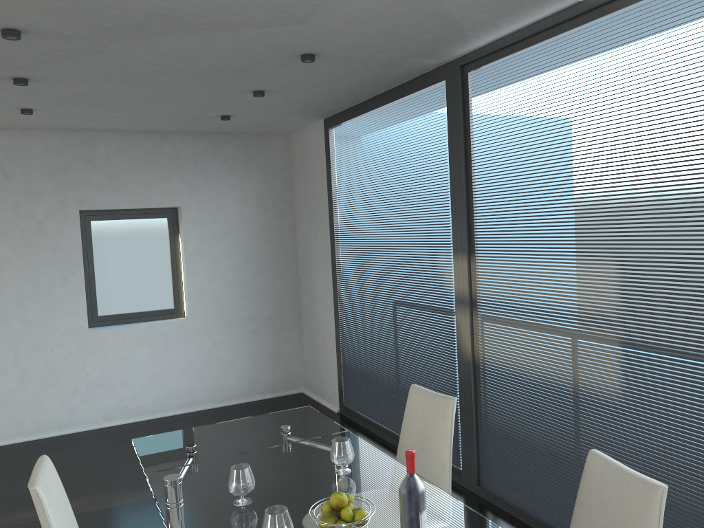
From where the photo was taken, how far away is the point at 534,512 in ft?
11.0

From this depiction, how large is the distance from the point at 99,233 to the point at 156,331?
1.07 m

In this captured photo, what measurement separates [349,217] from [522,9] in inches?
101

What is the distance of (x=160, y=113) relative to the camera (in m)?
4.86

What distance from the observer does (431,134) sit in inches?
157

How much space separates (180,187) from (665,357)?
4.57 m

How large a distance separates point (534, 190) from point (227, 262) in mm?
3646

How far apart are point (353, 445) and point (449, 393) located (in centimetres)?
146

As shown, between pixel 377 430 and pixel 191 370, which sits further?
pixel 191 370

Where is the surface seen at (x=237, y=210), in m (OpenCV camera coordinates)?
(-1.15, -0.53, 6.10)

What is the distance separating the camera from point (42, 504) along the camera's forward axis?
6.18ft

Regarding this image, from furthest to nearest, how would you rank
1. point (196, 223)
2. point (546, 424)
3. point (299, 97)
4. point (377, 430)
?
point (196, 223), point (377, 430), point (299, 97), point (546, 424)

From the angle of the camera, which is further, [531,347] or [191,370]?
[191,370]

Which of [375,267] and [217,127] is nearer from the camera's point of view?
[375,267]

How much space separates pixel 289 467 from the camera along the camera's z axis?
2513 millimetres

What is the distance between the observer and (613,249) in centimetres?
275

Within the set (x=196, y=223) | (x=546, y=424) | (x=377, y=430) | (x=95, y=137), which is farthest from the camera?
(x=196, y=223)

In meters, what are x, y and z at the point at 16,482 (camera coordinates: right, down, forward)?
(-2.43, 1.58, 4.41)

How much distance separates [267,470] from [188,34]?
209 centimetres

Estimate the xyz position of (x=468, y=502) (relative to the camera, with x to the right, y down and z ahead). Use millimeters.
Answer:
(710, 1457, 3717)

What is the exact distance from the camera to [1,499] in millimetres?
4127

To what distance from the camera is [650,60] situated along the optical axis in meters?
2.56

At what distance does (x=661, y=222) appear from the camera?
8.31 ft
